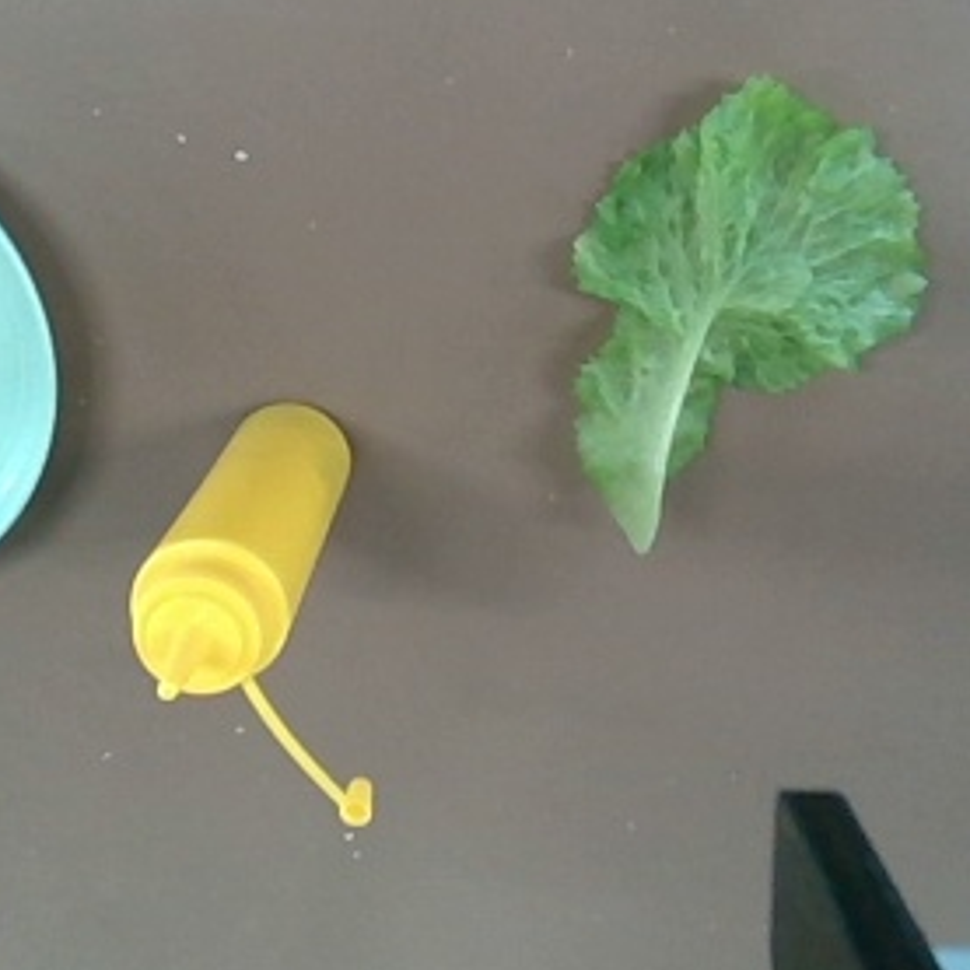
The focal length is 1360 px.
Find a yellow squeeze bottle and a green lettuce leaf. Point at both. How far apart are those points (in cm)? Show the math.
Yellow squeeze bottle: at (215, 600), depth ≈ 38.8 cm
Green lettuce leaf: at (754, 243), depth ≈ 48.2 cm
Gap in the image plane ≈ 20.4 cm
Depth gap = 48.2 − 38.8 = 9.4 cm
Total distance = √(gap in the image plane² + depth gap²) = √(20.4² + 9.4²) = 22.5 cm
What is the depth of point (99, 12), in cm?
48.7
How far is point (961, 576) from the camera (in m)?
0.53
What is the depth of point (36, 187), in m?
0.51
